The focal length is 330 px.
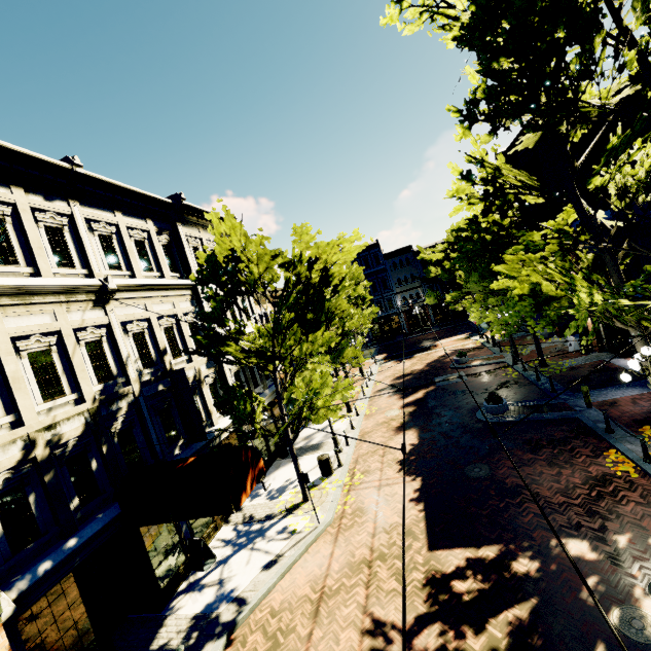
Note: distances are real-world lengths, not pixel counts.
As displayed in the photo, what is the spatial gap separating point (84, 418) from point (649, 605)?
13937 millimetres

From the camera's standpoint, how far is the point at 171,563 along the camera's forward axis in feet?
35.5

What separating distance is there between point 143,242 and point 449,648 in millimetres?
16049

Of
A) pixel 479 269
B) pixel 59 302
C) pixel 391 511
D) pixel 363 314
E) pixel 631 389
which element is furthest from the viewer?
pixel 363 314

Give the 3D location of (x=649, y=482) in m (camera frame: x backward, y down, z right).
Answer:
(-9.43, 4.48, 9.22)

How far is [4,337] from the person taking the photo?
810 cm

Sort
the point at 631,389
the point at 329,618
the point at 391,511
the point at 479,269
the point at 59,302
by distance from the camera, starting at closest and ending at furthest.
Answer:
the point at 329,618 < the point at 59,302 < the point at 391,511 < the point at 631,389 < the point at 479,269

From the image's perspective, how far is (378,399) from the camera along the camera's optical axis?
932 inches

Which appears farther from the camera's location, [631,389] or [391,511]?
[631,389]

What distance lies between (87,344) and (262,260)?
6096 millimetres

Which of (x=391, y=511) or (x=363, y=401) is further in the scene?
(x=363, y=401)

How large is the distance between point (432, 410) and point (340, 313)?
8.31m

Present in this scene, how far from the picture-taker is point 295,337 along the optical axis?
14.4 metres

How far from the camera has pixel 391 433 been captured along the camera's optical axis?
57.8 ft

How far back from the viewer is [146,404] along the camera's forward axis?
37.7ft

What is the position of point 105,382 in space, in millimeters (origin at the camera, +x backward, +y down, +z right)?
(-10494, 1807, -7029)

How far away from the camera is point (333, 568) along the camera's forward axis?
9.84 metres

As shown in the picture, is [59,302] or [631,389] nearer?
[59,302]

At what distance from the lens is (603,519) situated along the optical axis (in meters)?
8.72

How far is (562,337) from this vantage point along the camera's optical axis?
24.2 m

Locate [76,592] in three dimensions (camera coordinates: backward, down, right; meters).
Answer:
(-8.12, 6.59, -6.14)

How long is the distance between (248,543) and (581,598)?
32.2ft

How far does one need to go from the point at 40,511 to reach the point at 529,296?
1501cm
